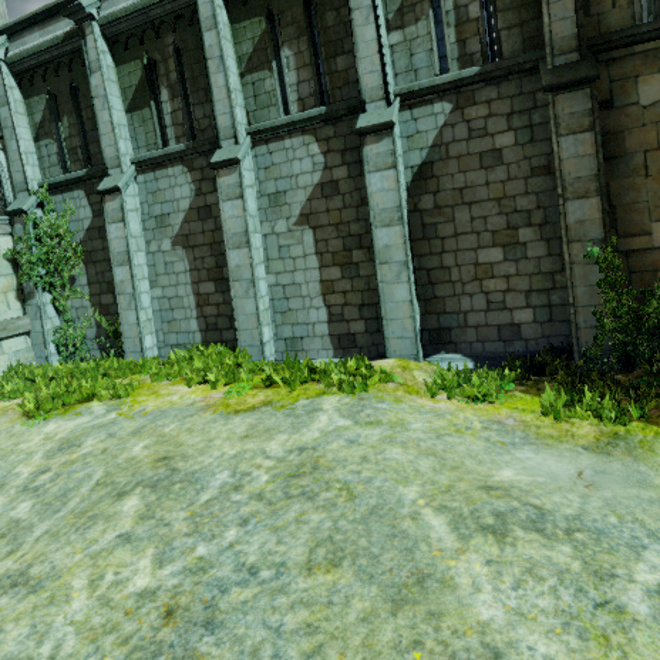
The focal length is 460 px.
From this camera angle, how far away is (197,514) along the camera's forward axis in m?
4.95

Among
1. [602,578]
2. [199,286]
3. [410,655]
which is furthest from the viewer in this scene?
[199,286]

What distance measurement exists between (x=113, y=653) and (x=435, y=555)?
2.37 m

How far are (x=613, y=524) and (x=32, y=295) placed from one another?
49.9ft

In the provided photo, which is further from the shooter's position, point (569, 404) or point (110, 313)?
point (110, 313)

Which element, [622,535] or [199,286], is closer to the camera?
[622,535]

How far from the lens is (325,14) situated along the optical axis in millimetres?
9283

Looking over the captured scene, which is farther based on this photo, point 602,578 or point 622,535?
point 622,535

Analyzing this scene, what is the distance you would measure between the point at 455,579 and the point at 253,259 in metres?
8.37

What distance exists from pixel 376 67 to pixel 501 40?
2.48 metres

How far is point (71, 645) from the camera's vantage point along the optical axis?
142 inches

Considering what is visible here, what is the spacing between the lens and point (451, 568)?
11.9 feet

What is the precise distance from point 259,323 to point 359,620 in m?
8.01

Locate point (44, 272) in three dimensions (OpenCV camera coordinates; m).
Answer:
(-8.44, -1.80, 13.93)

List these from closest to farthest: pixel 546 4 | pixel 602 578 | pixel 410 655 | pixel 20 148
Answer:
pixel 410 655 → pixel 602 578 → pixel 546 4 → pixel 20 148

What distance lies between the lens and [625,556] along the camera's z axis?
3524 mm

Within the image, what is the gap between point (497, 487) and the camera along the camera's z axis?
469cm

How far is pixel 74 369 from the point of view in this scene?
11.6 meters

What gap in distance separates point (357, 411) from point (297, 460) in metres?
1.45

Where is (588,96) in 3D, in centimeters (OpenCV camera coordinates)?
(450, -408, 727)

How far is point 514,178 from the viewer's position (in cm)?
845

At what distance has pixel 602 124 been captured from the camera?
7.71 meters

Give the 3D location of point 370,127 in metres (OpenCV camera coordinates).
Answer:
(0.83, -4.11, 8.75)
